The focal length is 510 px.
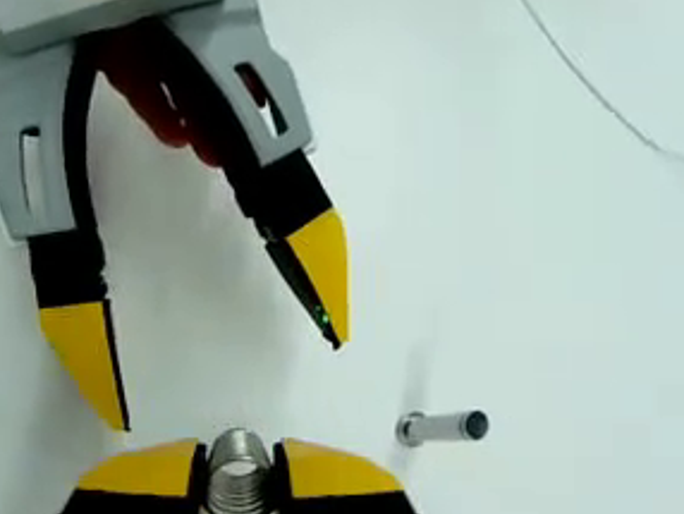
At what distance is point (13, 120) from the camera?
0.119m

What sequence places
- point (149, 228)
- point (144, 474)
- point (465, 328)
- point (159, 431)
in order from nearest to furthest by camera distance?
point (144, 474) → point (159, 431) → point (149, 228) → point (465, 328)

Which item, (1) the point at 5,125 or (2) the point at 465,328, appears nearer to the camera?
(1) the point at 5,125

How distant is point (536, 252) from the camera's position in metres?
0.278

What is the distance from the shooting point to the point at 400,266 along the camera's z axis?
0.821 ft

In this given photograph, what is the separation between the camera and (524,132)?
0.308m

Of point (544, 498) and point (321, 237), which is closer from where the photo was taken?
point (321, 237)

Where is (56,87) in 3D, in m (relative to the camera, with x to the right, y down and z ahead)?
(-0.082, -0.049, 0.123)

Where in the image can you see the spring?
(233, 479)

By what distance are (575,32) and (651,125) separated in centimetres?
10.3

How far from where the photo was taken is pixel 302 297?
6.85 inches

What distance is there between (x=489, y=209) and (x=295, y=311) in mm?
127

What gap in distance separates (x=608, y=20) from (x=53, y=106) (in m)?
0.483

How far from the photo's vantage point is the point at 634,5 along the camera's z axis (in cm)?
44.0

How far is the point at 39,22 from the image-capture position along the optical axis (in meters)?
0.103

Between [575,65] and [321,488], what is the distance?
0.381 m

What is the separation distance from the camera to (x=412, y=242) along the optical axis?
25.7 cm

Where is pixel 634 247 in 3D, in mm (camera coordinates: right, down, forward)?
(203, -1, 305)
